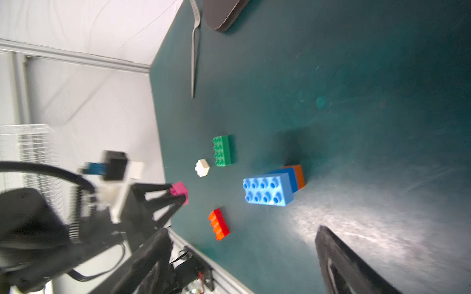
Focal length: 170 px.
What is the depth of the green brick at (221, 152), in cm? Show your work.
True size ≈ 6.4 cm
Edges: (219, 136), (223, 166)
Size in the image = √((223 - 219)² + (166 - 136)²) = 30 px
Distance = focal length · true size / size in the image = 170 · 6.4 / 30 = 36.3 cm
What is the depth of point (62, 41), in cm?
60.0
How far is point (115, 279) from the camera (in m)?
0.066
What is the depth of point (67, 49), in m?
0.642
